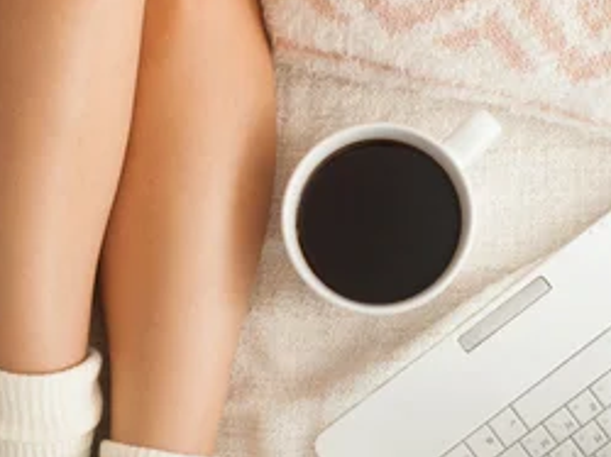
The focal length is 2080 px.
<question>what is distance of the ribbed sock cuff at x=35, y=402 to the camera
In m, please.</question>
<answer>1.17m</answer>
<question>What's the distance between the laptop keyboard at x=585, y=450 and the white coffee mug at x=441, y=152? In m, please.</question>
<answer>0.20m</answer>
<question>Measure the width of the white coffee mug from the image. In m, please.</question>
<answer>0.11m</answer>
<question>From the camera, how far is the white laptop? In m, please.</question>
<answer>1.24m</answer>
